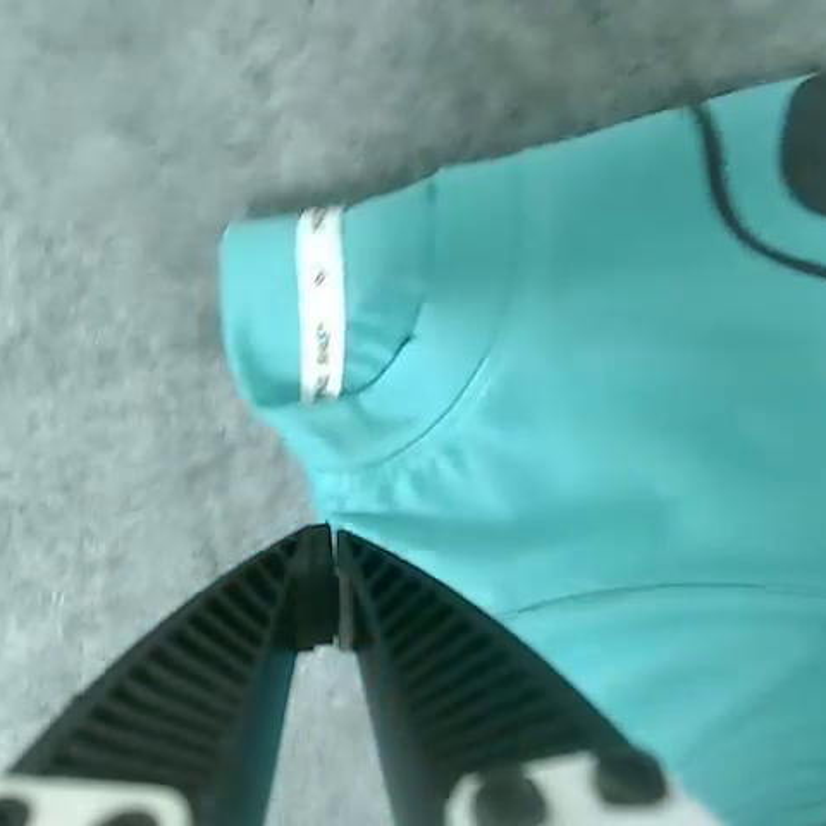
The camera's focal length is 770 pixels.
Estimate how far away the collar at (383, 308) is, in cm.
19.0
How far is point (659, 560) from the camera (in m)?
0.199
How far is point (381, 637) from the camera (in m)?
0.105
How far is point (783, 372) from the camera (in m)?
0.192
